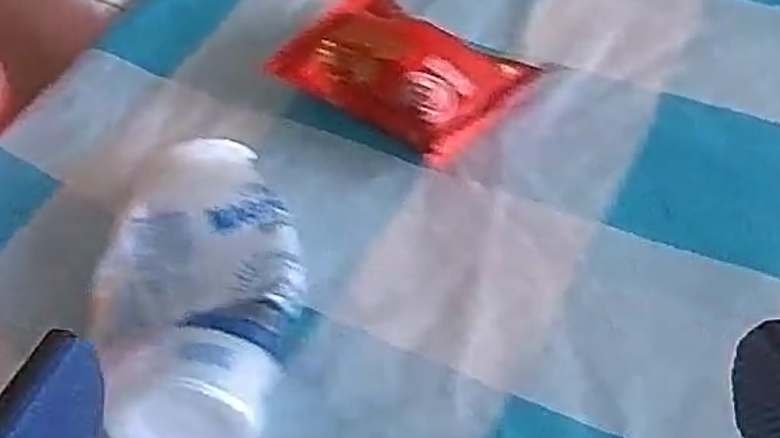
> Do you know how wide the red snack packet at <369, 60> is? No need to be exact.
36 millimeters
